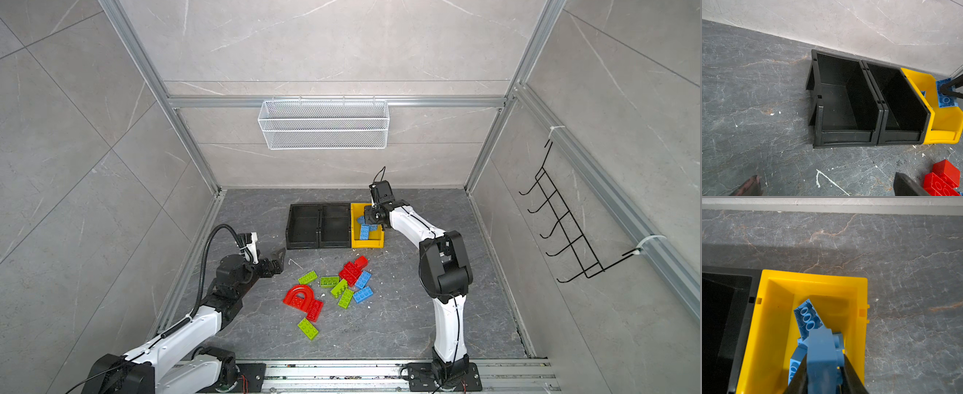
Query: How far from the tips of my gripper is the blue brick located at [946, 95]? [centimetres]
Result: Something like 36.8 cm.
